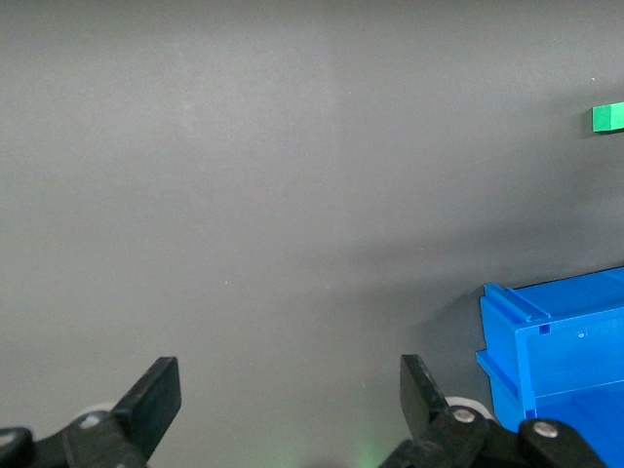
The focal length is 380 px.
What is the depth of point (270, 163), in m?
0.556
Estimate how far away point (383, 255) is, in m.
0.588
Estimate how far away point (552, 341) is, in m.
0.618
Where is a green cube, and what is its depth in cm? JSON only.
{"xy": [608, 117], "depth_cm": 52.2}
